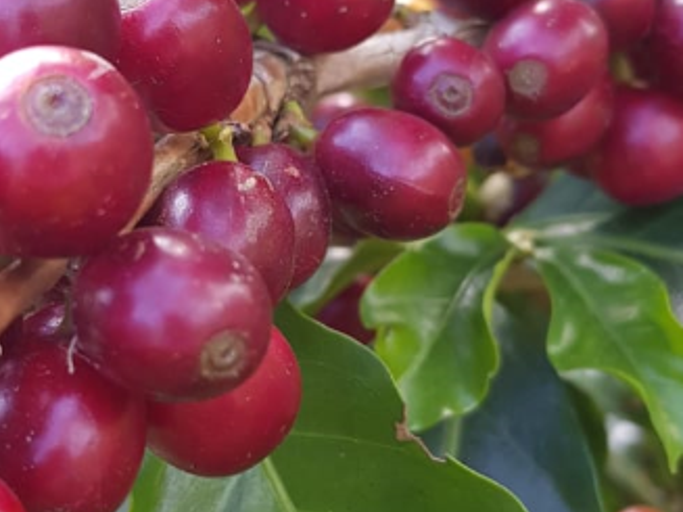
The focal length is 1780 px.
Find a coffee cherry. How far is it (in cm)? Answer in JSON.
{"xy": [49, 153], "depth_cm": 12.2}
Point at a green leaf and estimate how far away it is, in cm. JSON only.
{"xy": [439, 320], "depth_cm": 19.4}
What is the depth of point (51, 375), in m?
0.13
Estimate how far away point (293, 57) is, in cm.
17.4
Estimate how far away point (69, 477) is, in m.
0.13
